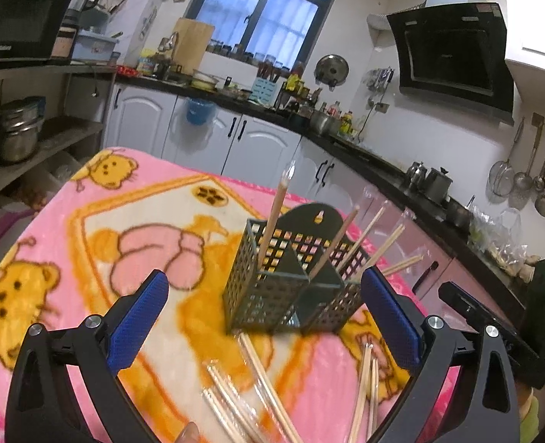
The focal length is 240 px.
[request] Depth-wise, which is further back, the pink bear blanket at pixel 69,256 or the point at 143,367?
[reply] The pink bear blanket at pixel 69,256.
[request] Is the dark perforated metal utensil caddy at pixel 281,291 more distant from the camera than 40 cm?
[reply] No.
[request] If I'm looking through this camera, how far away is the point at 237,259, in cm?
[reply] About 27.8 cm.
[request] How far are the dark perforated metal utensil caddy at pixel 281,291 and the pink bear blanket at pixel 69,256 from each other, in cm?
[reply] About 28.0 cm.
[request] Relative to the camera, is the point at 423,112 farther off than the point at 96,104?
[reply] Yes.
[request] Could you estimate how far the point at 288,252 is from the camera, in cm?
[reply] About 29.2 cm.
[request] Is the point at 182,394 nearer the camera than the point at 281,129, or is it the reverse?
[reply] The point at 182,394.
